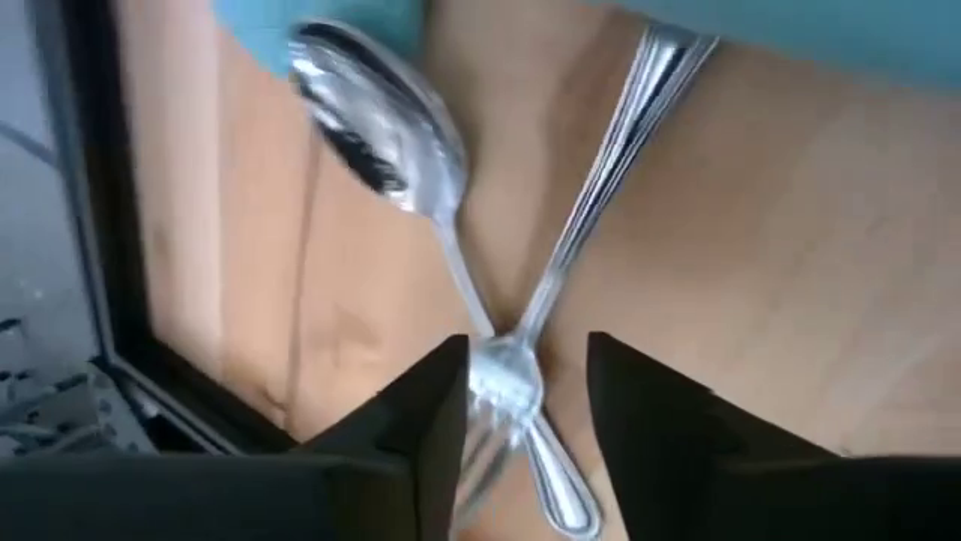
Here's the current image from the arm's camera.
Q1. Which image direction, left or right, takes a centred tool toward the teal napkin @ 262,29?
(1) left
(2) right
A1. 1

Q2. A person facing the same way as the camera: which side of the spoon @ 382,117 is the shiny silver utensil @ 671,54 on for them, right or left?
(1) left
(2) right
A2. 2

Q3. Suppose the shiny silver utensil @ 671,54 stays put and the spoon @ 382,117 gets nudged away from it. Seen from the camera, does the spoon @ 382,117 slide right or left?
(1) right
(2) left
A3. 2

